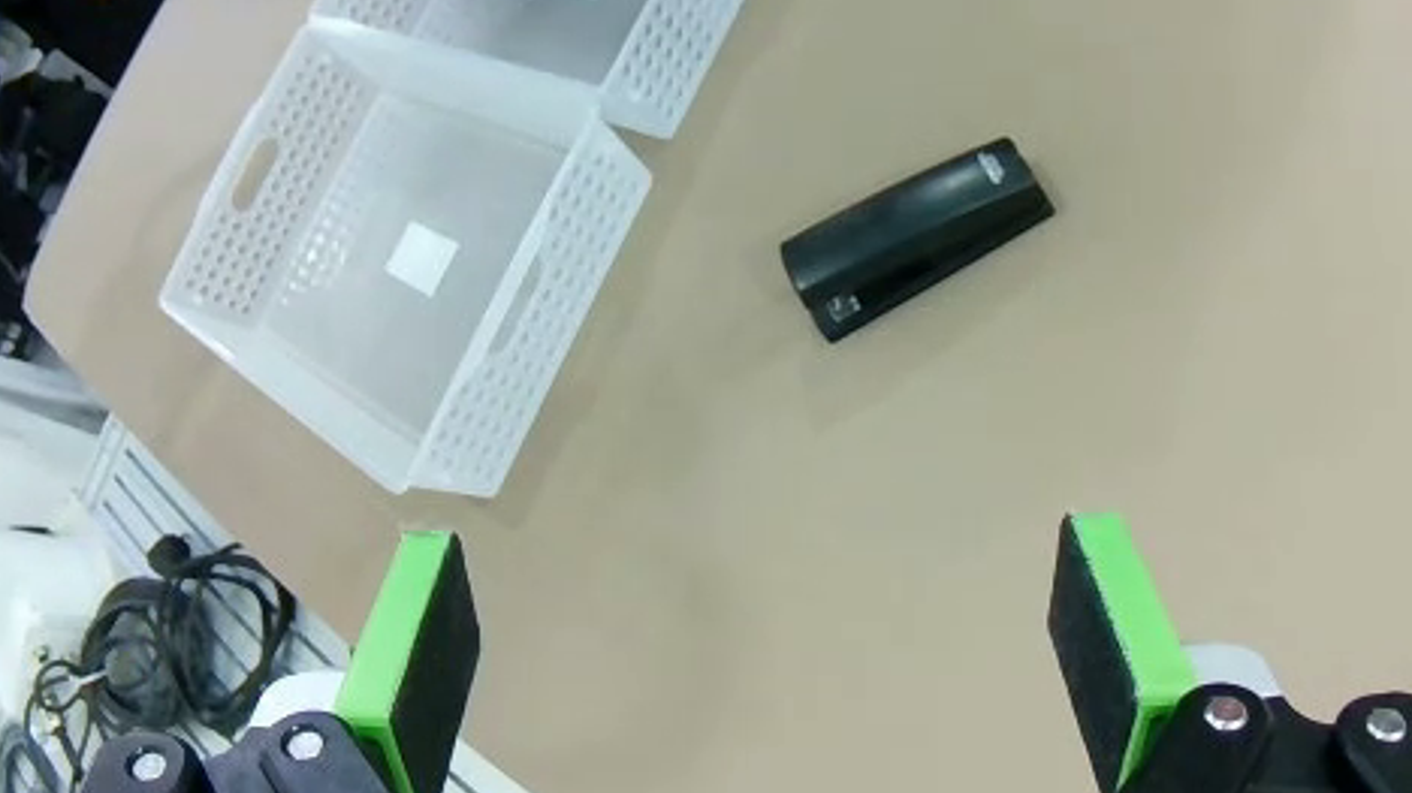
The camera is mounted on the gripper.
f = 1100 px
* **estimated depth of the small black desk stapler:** 457 mm
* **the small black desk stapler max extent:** 110 mm
